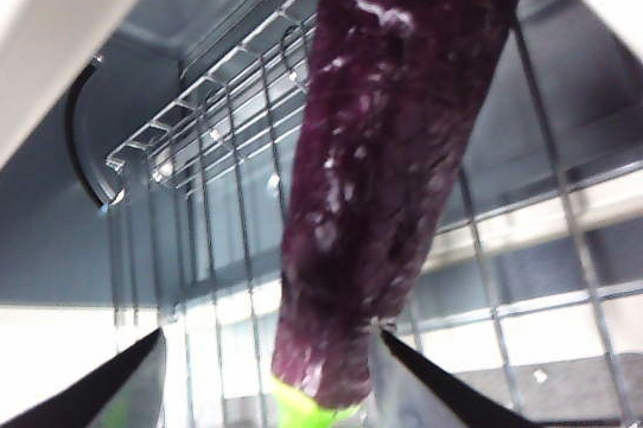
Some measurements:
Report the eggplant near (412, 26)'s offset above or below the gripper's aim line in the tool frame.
Shift 0.073 m up.

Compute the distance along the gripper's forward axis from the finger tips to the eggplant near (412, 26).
The eggplant near (412, 26): 0.009 m.

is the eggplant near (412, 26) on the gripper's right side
yes

